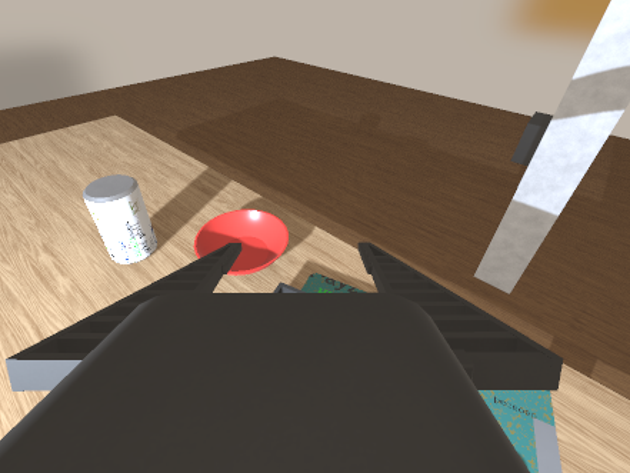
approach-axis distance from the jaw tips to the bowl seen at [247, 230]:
35 centimeters
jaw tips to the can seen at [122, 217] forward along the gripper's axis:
25 centimeters
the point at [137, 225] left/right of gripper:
left
